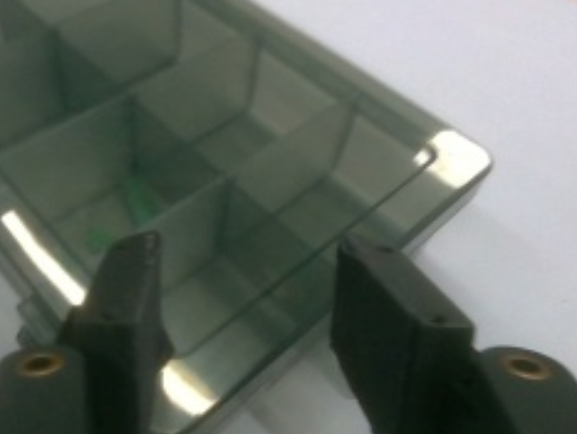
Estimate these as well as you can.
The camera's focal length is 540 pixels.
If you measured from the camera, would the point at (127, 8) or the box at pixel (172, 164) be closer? the box at pixel (172, 164)
